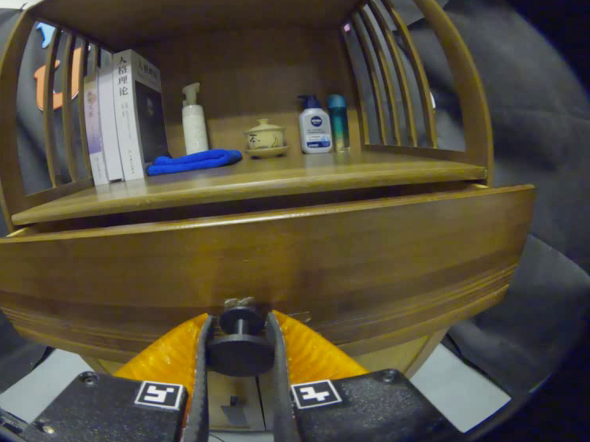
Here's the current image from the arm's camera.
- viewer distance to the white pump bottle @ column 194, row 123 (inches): 16.6
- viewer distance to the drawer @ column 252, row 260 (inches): 5.8
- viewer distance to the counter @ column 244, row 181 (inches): 7.5
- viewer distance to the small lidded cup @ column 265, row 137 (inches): 16.7
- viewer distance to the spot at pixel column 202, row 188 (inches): 6.9
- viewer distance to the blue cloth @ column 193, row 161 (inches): 14.2
